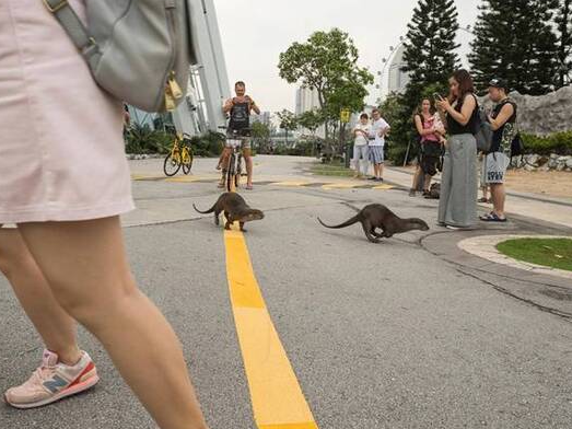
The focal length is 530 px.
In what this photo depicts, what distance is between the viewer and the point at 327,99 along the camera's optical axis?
1449 inches

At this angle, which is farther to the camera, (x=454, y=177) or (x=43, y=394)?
(x=454, y=177)

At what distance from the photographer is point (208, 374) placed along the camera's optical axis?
2.02m

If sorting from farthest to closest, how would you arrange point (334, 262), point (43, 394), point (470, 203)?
point (470, 203) → point (334, 262) → point (43, 394)

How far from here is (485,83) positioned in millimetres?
39738

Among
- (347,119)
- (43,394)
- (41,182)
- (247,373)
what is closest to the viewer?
(41,182)

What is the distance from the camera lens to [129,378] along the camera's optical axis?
118cm

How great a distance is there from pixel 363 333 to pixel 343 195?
23.5ft

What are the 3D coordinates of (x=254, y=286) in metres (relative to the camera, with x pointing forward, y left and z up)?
(3.31, 0.20, -0.45)

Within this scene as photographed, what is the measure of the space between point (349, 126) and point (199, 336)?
149ft

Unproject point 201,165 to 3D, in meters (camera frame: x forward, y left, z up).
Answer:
(19.50, 3.13, 1.81)

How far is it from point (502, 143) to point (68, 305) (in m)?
7.21

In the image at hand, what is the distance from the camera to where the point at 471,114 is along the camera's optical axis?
6283 mm

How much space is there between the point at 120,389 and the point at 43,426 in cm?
31

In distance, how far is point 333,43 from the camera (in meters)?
41.5

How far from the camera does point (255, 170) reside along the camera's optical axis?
17.6 meters

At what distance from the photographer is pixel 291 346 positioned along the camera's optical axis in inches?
92.7

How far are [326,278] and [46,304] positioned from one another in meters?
2.23

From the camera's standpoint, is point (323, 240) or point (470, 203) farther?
point (470, 203)

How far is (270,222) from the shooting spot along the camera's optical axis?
5974 mm

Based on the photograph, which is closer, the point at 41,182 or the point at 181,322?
the point at 41,182

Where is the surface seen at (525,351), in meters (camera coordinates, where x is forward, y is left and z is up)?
(2.47, -1.11, -0.64)

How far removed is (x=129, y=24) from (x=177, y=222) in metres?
4.63
